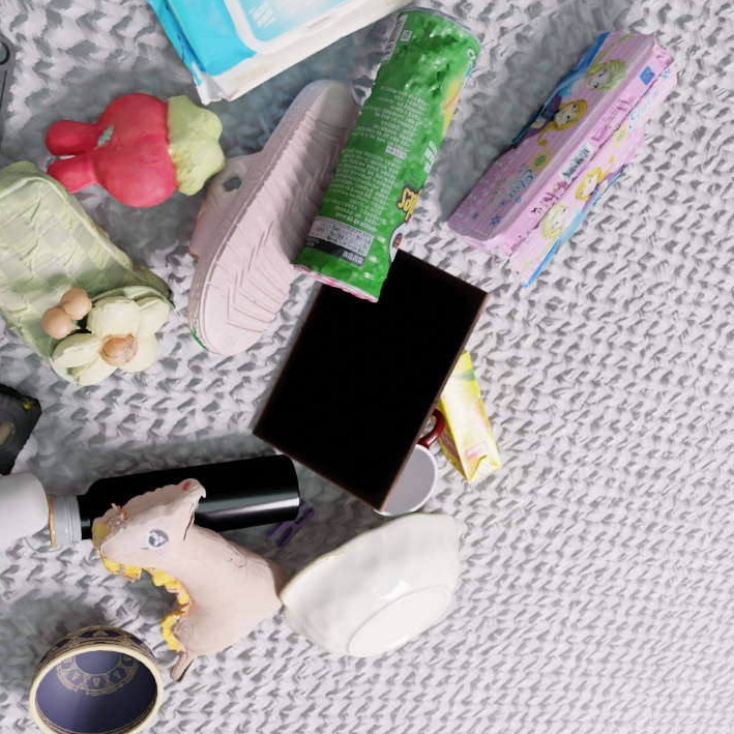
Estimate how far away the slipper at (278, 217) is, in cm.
75.4
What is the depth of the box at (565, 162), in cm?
85.1
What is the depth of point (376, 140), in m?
0.708
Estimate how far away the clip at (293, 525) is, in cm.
91.0
